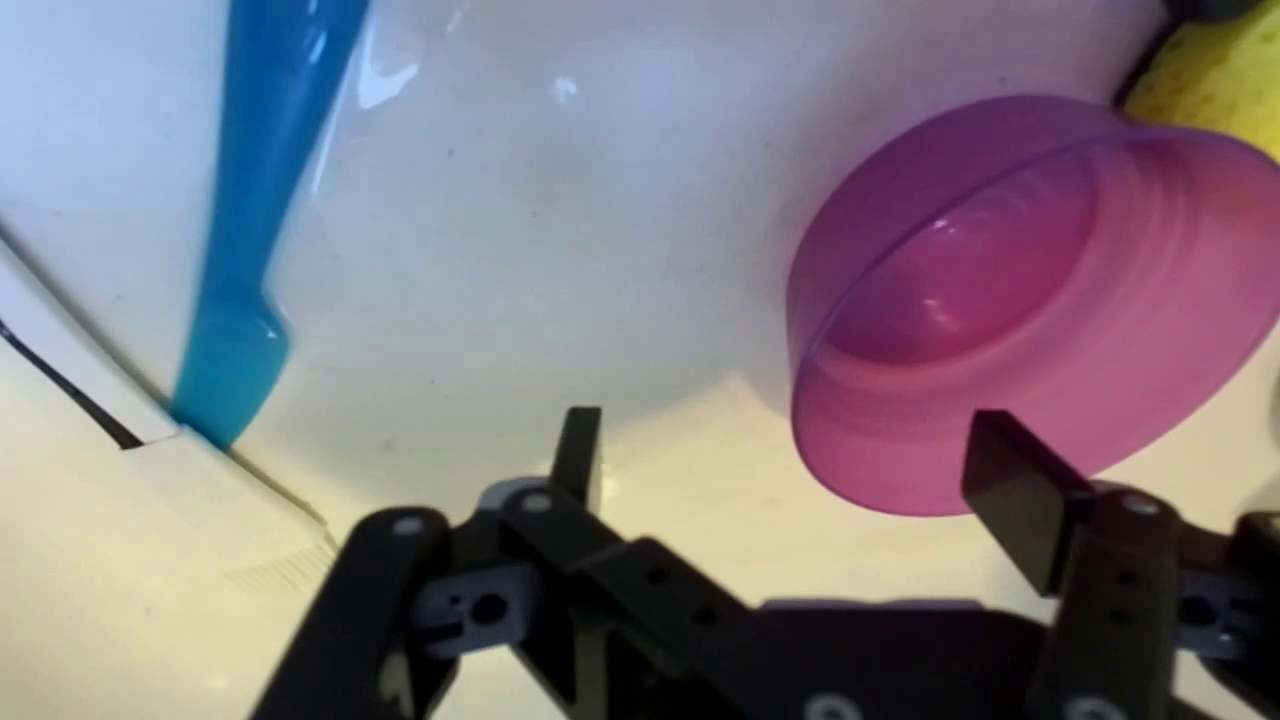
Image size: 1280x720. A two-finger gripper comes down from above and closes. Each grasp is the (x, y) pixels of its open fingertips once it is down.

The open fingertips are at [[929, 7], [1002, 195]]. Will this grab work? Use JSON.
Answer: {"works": true}

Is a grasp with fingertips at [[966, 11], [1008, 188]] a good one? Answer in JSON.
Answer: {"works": true}

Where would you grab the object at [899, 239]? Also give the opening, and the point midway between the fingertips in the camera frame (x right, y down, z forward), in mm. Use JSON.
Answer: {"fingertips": [[845, 49], [927, 239]], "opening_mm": 56, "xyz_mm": [54, -46, 163]}

